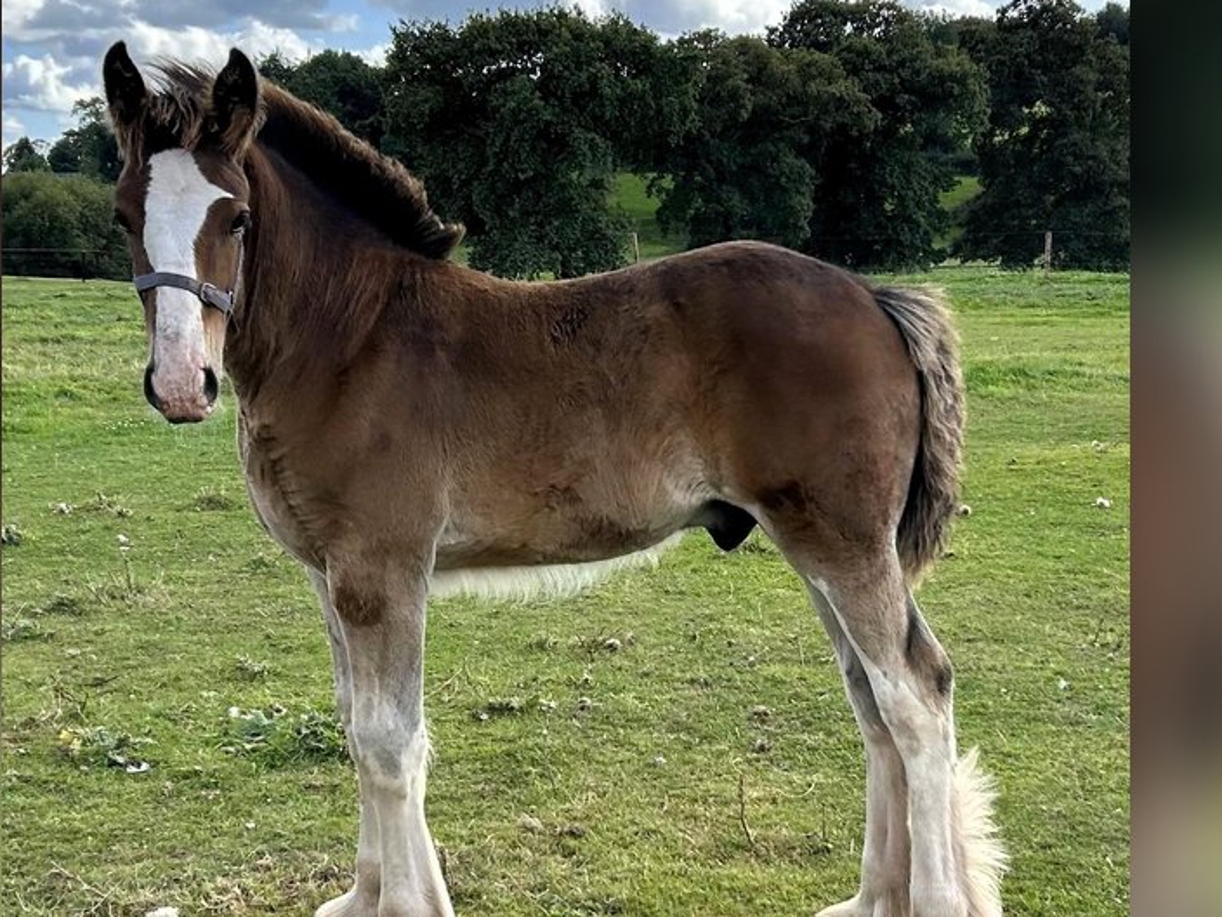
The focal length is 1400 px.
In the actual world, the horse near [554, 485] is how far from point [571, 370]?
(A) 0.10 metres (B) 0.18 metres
B

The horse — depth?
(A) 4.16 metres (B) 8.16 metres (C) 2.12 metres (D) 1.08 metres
C

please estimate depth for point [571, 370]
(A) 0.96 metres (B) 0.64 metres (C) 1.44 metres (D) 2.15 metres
D

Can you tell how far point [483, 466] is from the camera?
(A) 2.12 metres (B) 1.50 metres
A

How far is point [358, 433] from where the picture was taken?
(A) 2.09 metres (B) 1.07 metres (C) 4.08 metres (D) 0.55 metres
A

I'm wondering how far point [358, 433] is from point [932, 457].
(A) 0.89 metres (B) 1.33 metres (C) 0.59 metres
A

